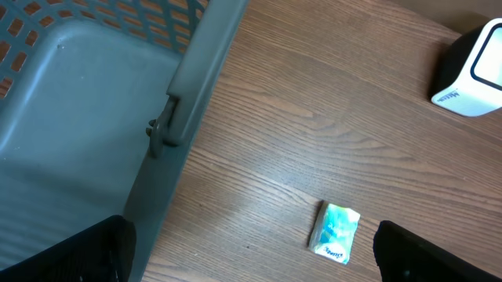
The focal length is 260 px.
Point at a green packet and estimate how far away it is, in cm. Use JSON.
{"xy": [335, 227], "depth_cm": 35.2}
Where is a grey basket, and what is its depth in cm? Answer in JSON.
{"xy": [98, 54], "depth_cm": 37.8}
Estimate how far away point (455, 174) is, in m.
0.42
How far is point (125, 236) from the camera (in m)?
0.10
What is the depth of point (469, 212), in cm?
41.4
